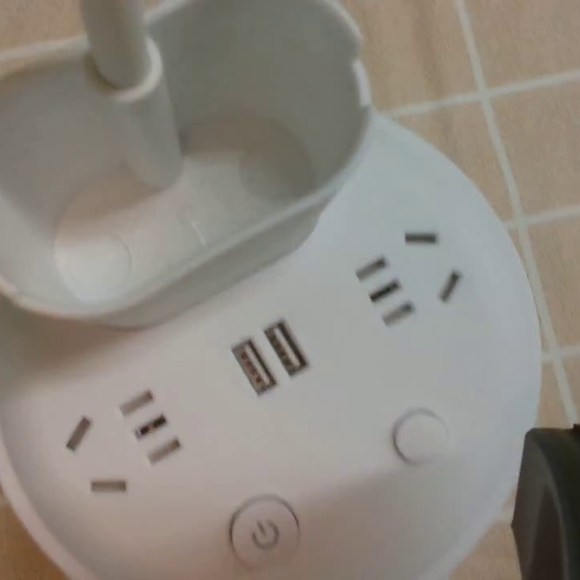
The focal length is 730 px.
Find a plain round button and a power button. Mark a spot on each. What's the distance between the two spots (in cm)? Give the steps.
Plain round button: at (420, 437), depth: about 16.0 cm
Power button: at (263, 532), depth: about 15.5 cm
Offset in the image plane: about 3.9 cm
Depth offset = 16.0 - 15.5 = 0.5 cm
Distance = sqrt(offset in the image plane^2 + depth offset^2) = sqrt(3.9^2 + 0.5^2) = 3.9 cm
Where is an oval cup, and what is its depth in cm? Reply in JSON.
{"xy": [142, 178], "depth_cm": 15.9}
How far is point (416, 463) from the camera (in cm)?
16.0
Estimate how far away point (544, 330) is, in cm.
19.8
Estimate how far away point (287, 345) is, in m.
0.16
